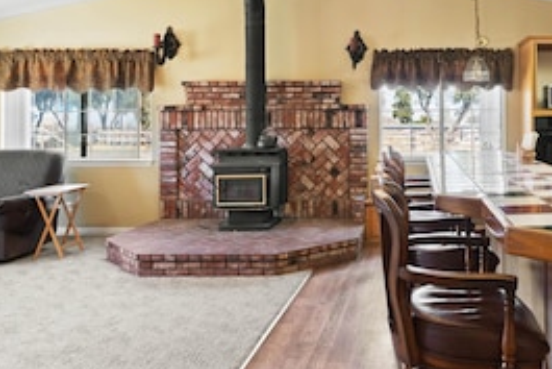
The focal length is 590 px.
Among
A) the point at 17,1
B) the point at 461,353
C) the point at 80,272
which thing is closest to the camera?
the point at 461,353

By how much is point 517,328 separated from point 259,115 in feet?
15.6

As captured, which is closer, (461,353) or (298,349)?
(461,353)

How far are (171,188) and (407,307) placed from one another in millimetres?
5426

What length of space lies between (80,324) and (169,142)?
292 centimetres

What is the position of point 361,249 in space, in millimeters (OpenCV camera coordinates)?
(847, 611, 5733)

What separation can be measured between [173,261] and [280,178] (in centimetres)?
135

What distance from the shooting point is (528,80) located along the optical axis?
17.5 feet

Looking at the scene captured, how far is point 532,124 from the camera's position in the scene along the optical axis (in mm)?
5187

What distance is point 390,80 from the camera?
6.09 meters

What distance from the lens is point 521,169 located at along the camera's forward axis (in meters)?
2.70

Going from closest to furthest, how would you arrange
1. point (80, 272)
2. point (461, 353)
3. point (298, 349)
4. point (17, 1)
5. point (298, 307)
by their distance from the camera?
point (461, 353) → point (298, 349) → point (298, 307) → point (80, 272) → point (17, 1)

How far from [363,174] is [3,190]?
3499 mm

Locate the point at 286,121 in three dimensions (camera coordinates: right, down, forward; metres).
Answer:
(0.15, -0.68, 6.47)

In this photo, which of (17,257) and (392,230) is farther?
(17,257)

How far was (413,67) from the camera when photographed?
599 cm

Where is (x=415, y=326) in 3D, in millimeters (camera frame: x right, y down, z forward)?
(381, 379, 1593)

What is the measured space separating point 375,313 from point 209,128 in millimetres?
3418

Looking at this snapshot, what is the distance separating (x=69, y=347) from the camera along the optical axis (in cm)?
378

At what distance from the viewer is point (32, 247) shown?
623cm

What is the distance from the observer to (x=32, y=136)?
7328 millimetres

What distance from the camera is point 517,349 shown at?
1.45 metres
